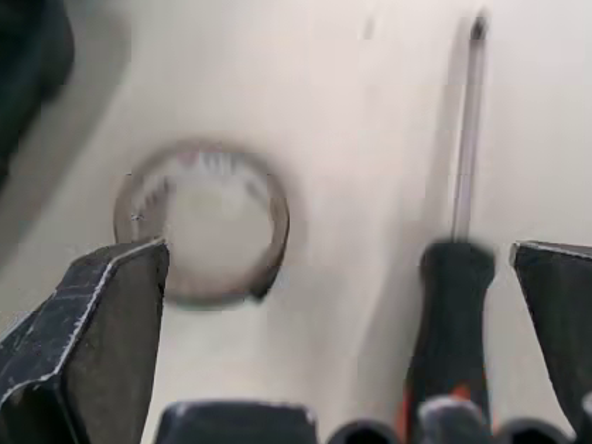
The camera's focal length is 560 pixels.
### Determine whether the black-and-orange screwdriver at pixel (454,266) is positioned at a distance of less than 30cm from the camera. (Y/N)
Y.

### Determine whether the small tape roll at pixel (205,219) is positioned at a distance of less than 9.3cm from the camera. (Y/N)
N.

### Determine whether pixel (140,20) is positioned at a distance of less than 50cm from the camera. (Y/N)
Y.

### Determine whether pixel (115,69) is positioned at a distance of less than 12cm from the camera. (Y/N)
N.

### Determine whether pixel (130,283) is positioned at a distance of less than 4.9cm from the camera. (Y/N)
N.

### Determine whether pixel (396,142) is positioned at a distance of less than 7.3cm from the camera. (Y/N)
N.

